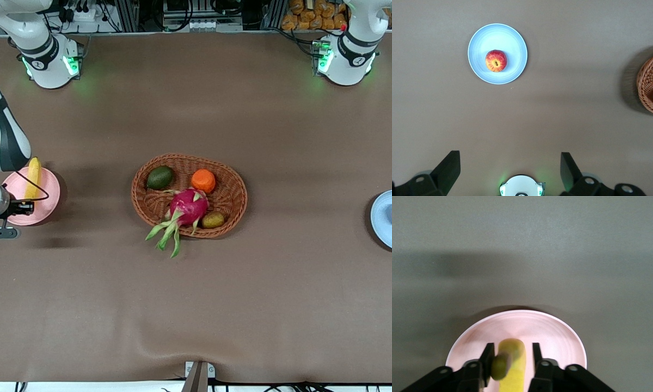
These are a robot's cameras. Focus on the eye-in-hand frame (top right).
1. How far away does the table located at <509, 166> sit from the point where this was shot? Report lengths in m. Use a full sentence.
The table located at <509, 166> lies at roughly 0.733 m from the camera.
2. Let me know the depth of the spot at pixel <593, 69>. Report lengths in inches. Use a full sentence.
The distance between the lens and the spot at pixel <593, 69> is 24.1 in.
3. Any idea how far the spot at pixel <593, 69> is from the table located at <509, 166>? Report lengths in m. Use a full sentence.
The real-world distance between the spot at pixel <593, 69> and the table located at <509, 166> is approximately 0.520 m.
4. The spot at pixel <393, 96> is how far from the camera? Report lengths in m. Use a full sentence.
The spot at pixel <393, 96> is at a depth of 0.638 m.
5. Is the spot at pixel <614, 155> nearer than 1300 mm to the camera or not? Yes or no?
yes
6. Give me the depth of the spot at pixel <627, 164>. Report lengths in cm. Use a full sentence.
The range from the camera to the spot at pixel <627, 164> is 73.3 cm.
